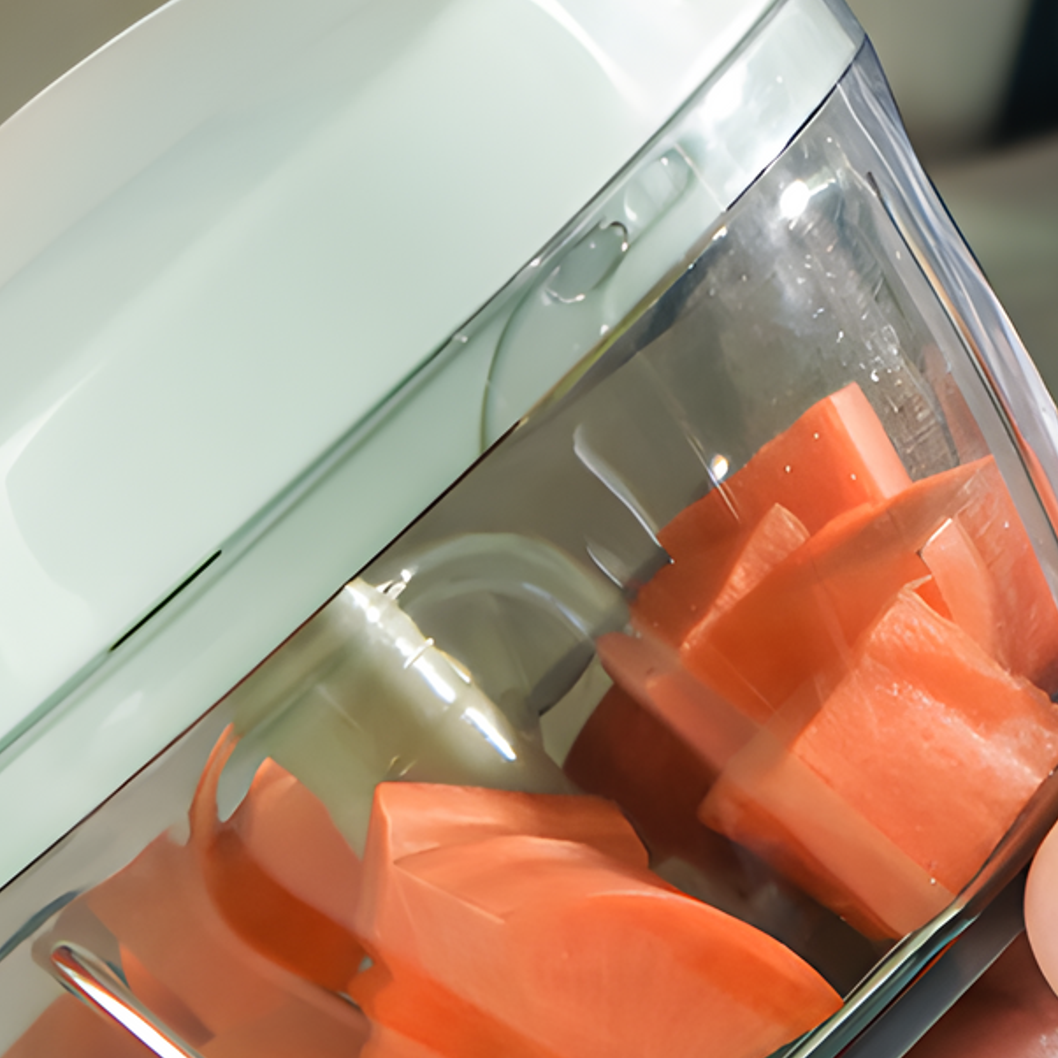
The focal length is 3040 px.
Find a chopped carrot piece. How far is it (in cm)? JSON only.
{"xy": [582, 976], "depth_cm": 22.8}
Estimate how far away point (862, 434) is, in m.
0.240
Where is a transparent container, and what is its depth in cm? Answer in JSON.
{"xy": [515, 839], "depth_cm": 22.8}
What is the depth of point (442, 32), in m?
0.218
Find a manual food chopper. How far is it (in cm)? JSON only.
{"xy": [350, 665], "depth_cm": 22.5}
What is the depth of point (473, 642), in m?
0.228
